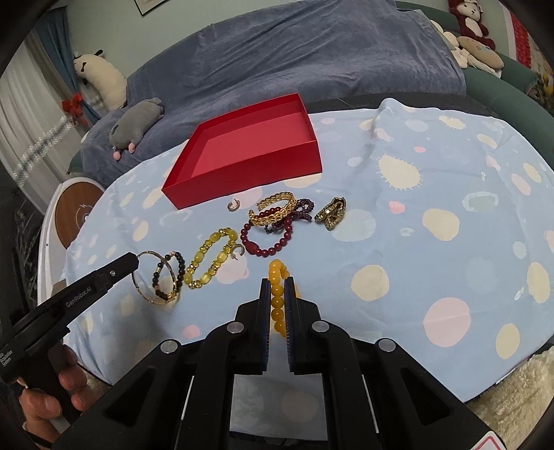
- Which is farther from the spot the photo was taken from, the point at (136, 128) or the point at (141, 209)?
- The point at (136, 128).
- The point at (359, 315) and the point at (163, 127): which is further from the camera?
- The point at (163, 127).
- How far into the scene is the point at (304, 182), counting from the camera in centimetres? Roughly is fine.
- 28 cm.
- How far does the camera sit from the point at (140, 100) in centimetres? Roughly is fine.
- 114 cm.
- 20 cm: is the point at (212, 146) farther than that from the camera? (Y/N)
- Y.
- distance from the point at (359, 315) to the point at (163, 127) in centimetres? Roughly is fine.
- 119 cm.
